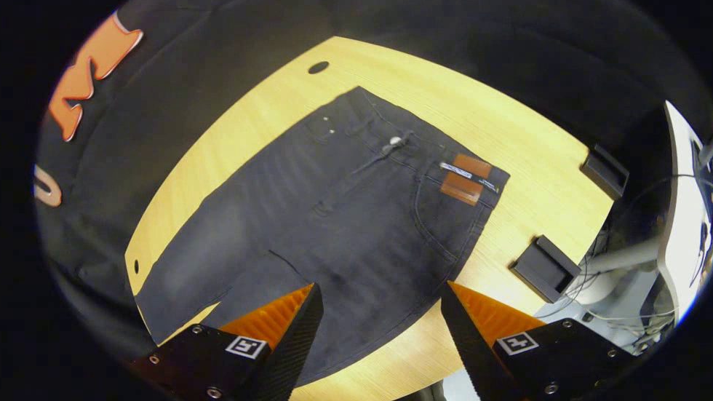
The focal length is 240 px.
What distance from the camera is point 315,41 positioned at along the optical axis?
20.01 inches

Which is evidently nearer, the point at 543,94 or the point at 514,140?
the point at 514,140

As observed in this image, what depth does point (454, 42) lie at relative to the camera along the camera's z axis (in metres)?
0.59

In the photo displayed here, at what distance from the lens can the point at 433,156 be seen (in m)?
0.27

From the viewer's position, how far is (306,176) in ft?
1.05

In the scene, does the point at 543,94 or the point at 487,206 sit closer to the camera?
the point at 487,206

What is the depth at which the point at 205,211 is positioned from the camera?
0.37 m

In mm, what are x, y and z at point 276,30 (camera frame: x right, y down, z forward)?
(-217, -479, 411)

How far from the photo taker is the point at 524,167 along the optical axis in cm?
24.0

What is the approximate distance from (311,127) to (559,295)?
442 millimetres

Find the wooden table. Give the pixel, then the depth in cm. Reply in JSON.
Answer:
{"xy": [534, 156], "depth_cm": 23.9}

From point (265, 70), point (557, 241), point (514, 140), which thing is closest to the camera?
point (557, 241)

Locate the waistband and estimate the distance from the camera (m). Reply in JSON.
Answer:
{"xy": [432, 142], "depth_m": 0.282}

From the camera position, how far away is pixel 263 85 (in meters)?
0.51

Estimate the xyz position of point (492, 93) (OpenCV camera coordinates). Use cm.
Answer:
(22.0, -19.8, 29.6)

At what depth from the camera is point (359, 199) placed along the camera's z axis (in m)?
0.28

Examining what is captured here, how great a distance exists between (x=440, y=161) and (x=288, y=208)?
8.20 inches

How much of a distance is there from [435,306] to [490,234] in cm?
10.8

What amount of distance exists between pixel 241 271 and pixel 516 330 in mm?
330
